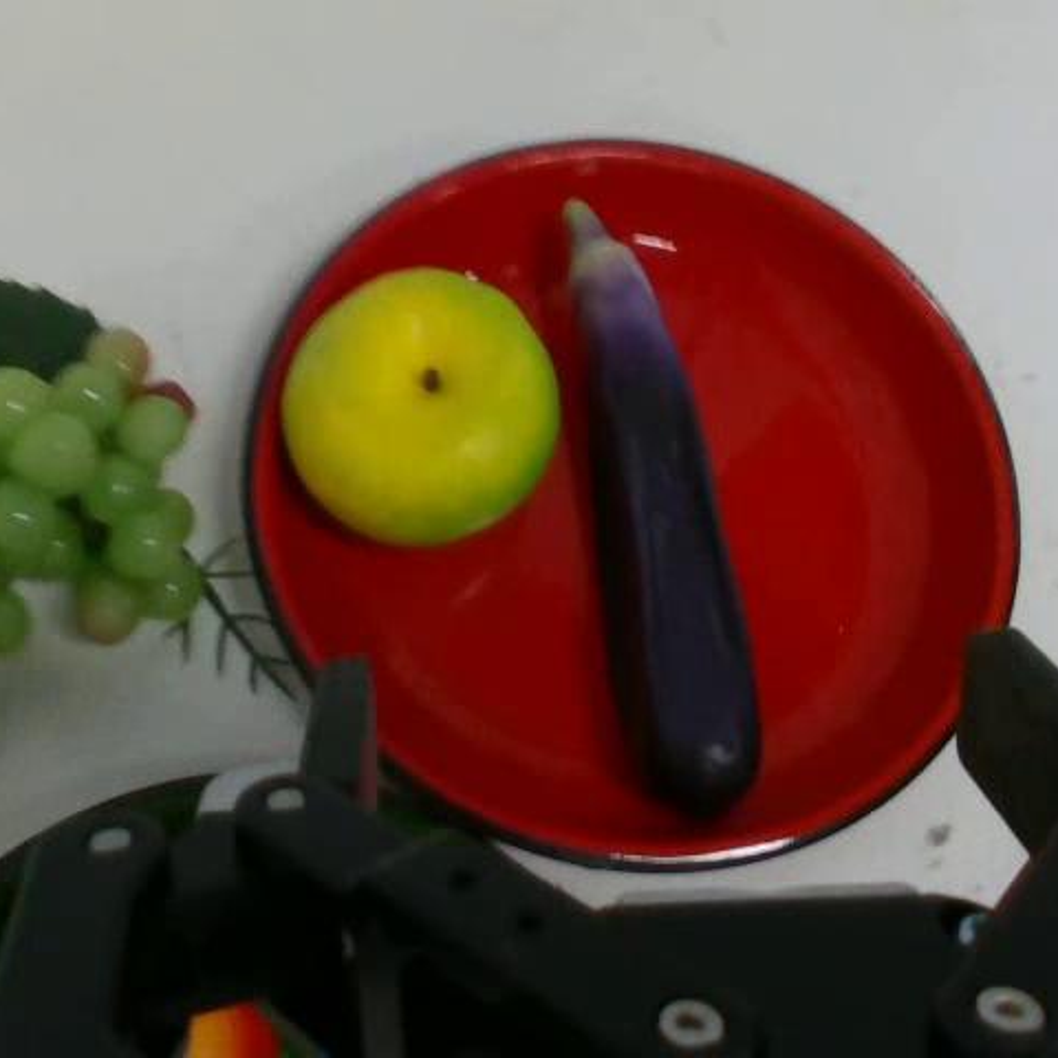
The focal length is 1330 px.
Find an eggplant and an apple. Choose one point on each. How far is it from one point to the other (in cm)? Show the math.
Eggplant: pixel (675, 618), depth ≈ 38.6 cm
Apple: pixel (419, 397), depth ≈ 37.5 cm
Difference across the image ≈ 9.7 cm
Depth difference = 38.6 − 37.5 = 1.1 cm
Straight-line distance = √(difference across the image² + depth difference²) = √(9.7² + 1.1²) = 9.8 cm
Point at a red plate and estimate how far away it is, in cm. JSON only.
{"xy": [867, 486], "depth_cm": 44.3}
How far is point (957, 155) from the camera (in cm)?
50.4
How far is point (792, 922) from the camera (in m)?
0.11
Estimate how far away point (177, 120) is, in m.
0.48
